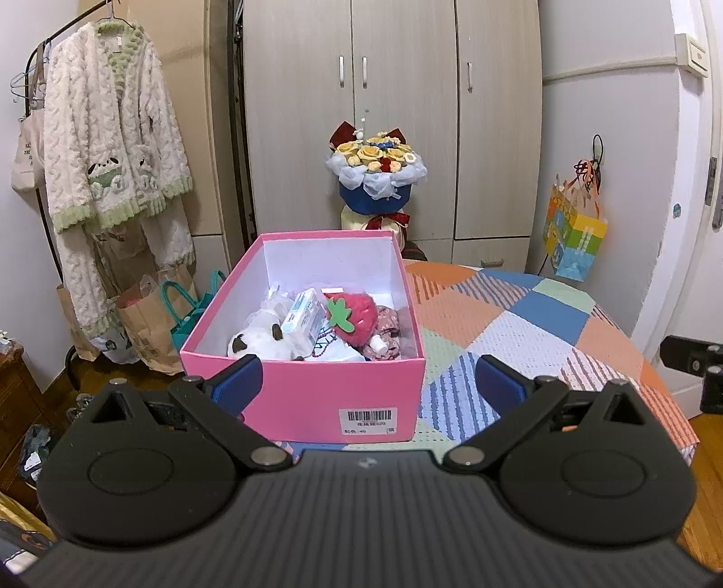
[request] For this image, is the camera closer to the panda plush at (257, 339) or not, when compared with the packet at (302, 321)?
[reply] Yep
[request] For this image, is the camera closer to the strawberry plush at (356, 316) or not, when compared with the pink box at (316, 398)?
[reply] Nope
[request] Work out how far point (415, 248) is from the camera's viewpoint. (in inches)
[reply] 44.1
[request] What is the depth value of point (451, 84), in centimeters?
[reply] 97.7
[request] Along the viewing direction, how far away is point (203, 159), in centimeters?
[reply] 110.4
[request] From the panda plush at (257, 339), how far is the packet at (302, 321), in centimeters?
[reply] 6.7
